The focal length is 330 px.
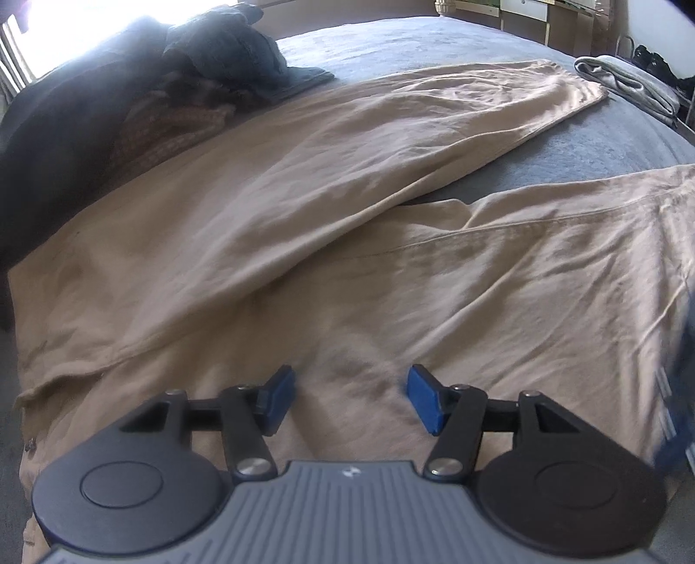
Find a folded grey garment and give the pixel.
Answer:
(626, 83)

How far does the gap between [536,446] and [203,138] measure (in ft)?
1.37

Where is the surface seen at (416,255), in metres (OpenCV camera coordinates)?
(0.040, -0.021, 0.184)

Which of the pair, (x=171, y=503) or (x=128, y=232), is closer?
(x=171, y=503)

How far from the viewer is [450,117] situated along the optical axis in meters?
0.27

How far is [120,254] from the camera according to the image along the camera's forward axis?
8.68 inches

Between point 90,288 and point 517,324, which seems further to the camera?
point 90,288

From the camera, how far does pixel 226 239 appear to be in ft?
0.62

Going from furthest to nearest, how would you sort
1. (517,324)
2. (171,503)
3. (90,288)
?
(90,288) → (517,324) → (171,503)

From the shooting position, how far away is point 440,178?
0.724 ft

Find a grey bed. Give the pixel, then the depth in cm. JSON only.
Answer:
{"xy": [587, 148], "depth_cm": 24.5}

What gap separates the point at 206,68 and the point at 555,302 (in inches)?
16.66

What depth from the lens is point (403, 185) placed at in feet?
0.70

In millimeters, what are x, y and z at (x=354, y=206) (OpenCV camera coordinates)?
(3, -55, 202)

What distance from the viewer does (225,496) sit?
53mm

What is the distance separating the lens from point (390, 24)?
70.8 cm

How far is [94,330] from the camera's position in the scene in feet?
0.56

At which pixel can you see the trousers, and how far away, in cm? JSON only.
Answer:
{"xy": [269, 226], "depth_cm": 19.2}

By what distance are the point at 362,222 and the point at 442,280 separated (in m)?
0.06

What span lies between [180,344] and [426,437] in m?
0.14
